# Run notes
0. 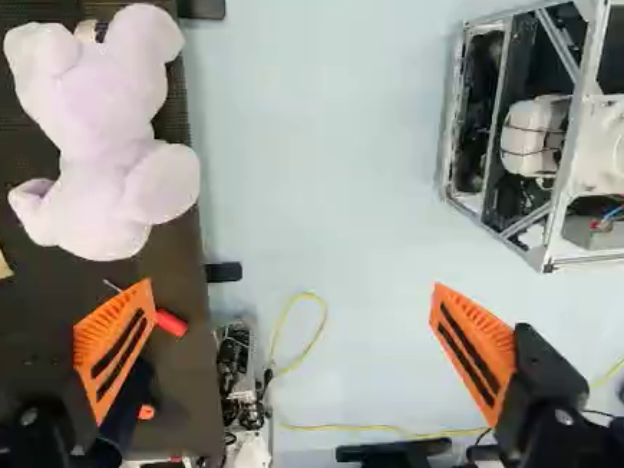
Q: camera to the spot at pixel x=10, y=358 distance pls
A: 24.0 inches.
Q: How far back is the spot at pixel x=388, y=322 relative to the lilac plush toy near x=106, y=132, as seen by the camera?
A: 44.1 inches.
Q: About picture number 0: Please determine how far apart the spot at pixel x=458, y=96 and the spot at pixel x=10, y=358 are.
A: 50.5 inches.
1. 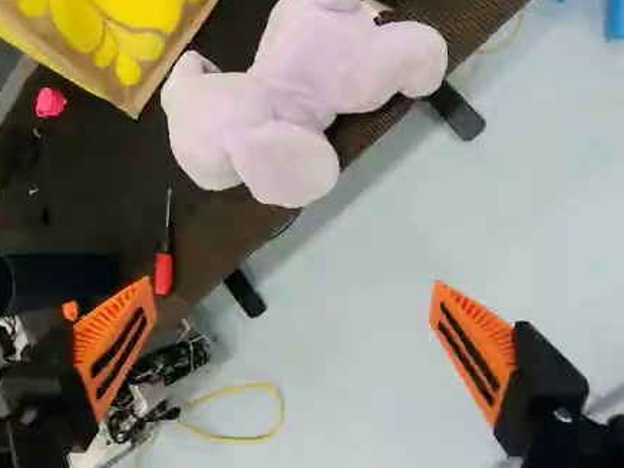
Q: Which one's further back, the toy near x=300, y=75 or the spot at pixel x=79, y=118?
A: The spot at pixel x=79, y=118.
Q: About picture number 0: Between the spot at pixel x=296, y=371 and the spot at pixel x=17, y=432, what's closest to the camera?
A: The spot at pixel x=17, y=432.
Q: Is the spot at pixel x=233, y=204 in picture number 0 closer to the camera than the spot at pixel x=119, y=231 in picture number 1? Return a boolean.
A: False
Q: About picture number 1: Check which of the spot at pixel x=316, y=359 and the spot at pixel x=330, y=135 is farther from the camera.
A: The spot at pixel x=316, y=359.
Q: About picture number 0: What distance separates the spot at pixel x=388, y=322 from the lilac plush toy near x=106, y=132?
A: 52.4 inches.
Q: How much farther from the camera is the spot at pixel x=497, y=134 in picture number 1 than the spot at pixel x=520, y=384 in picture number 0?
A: 32.5 inches.
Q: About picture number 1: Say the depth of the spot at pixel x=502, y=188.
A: 37.0 inches.
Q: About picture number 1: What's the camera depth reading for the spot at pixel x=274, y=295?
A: 45.6 inches.
